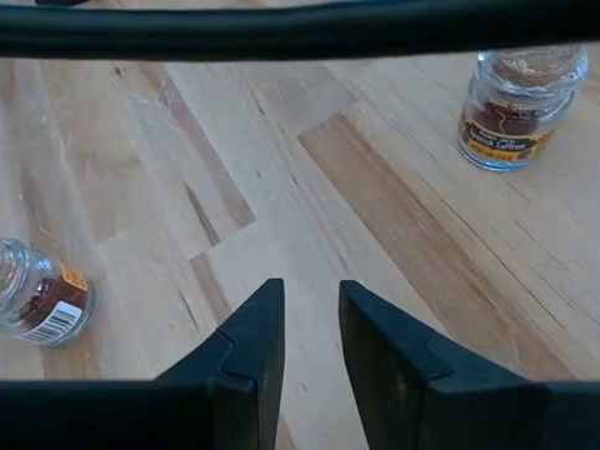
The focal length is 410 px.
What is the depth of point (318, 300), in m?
0.19
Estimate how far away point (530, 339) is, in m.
0.16
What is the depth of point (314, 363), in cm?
17.9
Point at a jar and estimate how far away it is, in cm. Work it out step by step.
Position in the image: (13, 293)
Endpoints: (4, 333), (30, 248)
Span in pixels = √((30 − 4)² + (333 − 248)²) = 89 px
Physical span ≈ 4.0 cm
Depth = focal length × physical span ÷ span in pixels = 410 × 4.0 ÷ 89 = 18.4 cm
